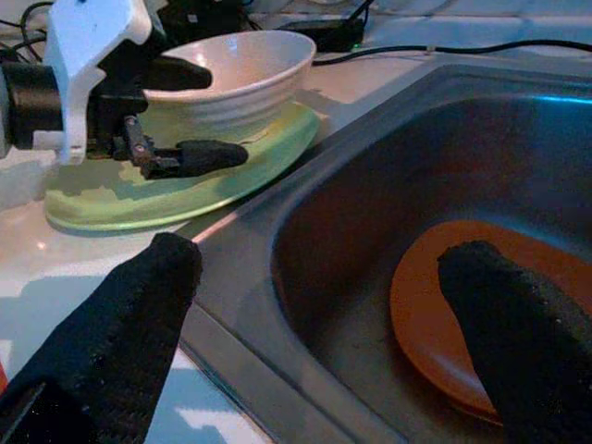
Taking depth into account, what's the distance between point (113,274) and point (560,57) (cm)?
47.7

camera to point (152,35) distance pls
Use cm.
18.0

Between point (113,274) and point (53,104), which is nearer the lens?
point (113,274)

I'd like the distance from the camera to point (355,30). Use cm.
50.7

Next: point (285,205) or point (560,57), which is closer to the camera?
point (285,205)

